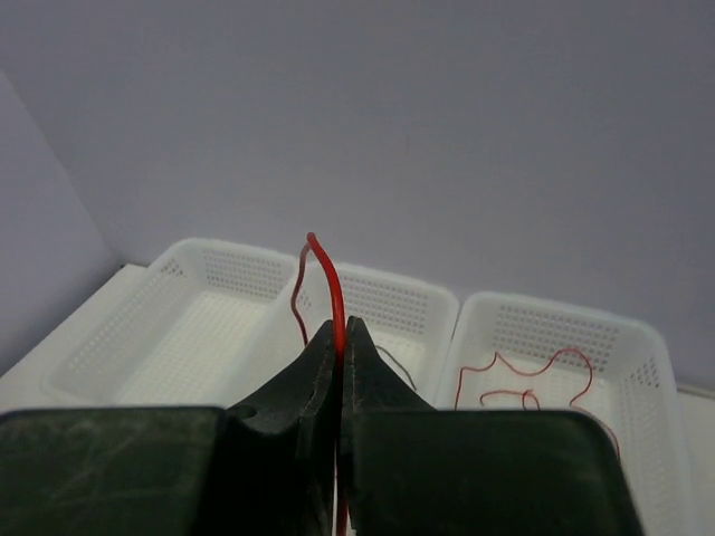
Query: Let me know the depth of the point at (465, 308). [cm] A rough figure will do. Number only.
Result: 64
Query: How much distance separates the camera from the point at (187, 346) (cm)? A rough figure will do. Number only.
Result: 75
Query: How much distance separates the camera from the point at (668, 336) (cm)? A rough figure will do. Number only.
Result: 61
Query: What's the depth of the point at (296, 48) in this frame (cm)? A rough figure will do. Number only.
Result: 52
